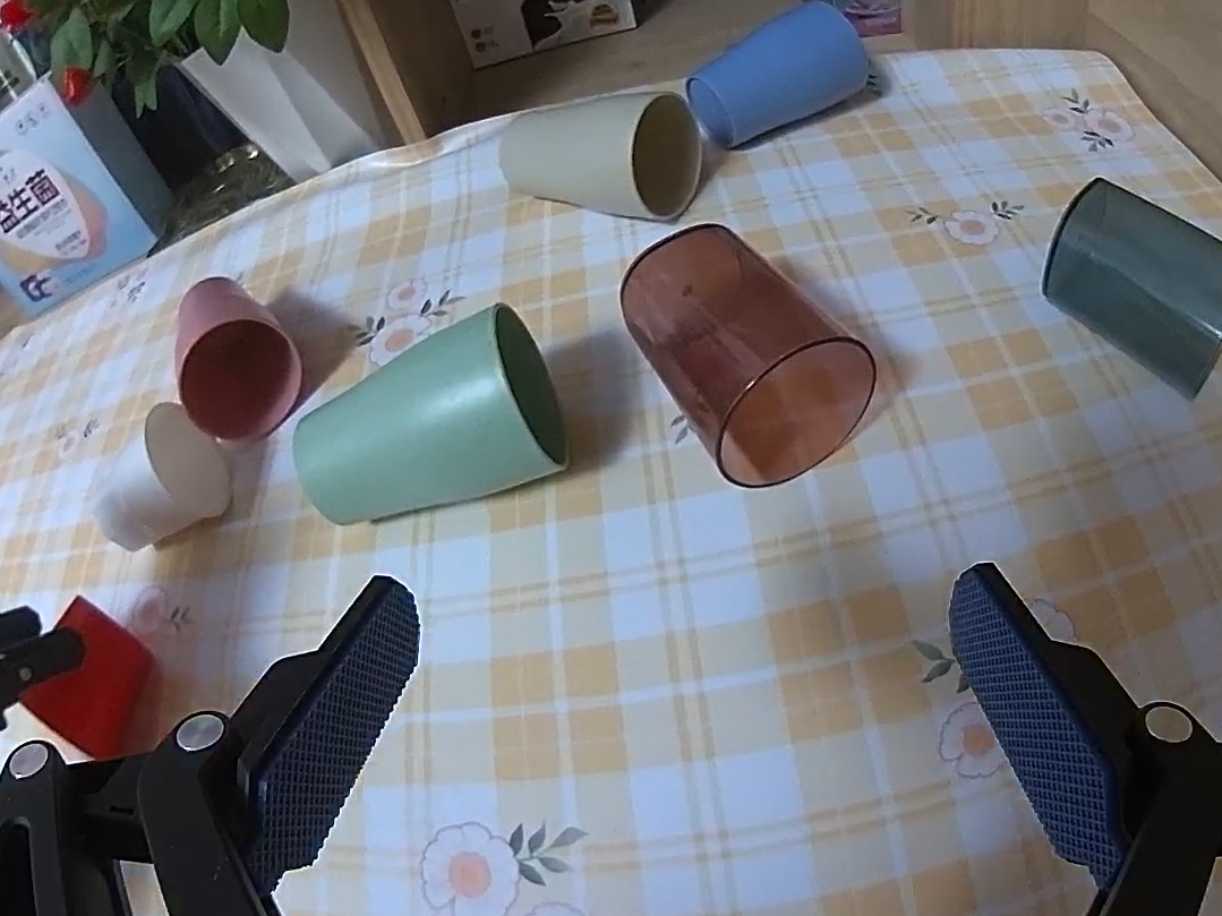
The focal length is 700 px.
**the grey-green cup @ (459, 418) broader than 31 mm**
Yes.

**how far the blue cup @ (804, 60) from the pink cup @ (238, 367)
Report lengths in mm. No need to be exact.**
386 mm.

